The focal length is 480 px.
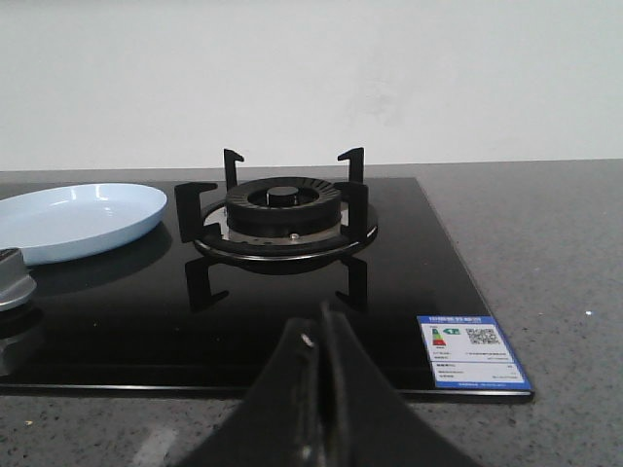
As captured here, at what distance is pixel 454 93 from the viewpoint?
68.3 centimetres

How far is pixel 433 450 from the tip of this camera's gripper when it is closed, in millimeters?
55

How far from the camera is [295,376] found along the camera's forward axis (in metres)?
0.085

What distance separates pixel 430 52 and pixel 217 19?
0.298 metres

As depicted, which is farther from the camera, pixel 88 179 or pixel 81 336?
pixel 88 179

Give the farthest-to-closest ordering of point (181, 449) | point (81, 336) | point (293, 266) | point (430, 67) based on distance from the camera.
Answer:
1. point (430, 67)
2. point (293, 266)
3. point (81, 336)
4. point (181, 449)

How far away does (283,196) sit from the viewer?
0.441 metres

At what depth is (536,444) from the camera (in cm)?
21.1

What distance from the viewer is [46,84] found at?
719 millimetres

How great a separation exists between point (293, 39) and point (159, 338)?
50.4cm

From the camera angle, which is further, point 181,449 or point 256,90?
point 256,90

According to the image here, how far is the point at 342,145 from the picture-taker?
2.368ft

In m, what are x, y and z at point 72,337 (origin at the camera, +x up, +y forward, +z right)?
(-0.070, 0.294, -0.144)

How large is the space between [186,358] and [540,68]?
62.2cm

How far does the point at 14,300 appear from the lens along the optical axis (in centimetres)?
30.8

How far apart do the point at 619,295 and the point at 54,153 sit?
2.503ft

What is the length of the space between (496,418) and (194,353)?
6.36 inches

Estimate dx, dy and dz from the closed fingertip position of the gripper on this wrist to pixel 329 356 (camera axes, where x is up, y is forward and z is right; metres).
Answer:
(0.006, -0.024, 0.001)

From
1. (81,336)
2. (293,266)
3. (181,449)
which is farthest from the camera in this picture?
(293,266)

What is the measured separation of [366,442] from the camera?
6.6 cm

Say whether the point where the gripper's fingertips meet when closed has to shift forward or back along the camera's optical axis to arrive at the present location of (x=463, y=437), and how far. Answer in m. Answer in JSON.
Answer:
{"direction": "forward", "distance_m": 0.099}

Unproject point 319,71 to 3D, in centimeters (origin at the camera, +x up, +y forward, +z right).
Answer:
(21.4, 68.3, 1.6)

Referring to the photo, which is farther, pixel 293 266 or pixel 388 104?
pixel 388 104

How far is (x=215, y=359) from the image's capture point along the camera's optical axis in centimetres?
26.8

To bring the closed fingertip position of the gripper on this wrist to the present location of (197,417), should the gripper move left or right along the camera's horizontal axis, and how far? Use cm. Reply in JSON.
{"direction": "left", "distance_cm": 5.7}

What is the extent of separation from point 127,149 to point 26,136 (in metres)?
0.157

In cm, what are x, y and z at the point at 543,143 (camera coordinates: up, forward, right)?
(11.4, 70.1, 34.1)
